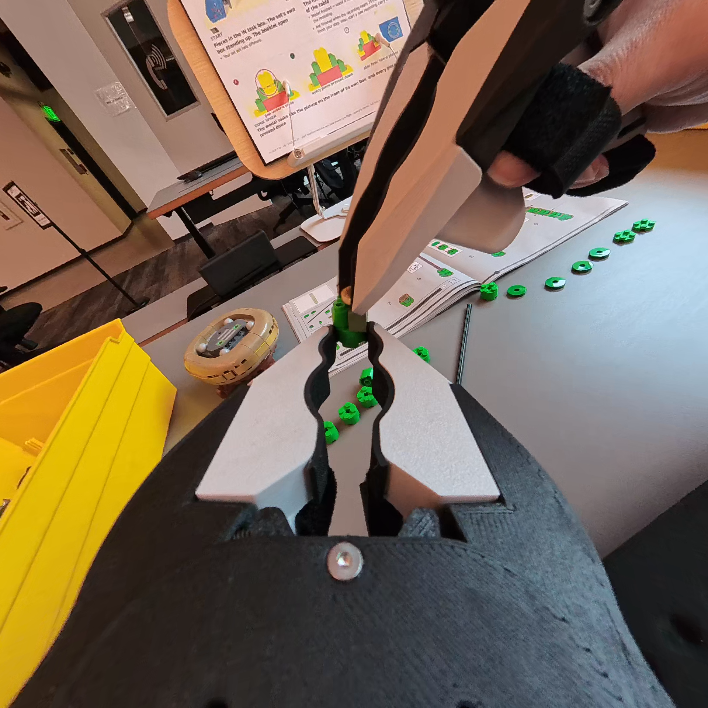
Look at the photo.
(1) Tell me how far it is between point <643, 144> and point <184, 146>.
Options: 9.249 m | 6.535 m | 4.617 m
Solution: 4.617 m
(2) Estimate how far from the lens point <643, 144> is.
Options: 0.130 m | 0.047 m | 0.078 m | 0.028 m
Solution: 0.130 m
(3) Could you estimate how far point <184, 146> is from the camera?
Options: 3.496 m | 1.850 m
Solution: 3.496 m
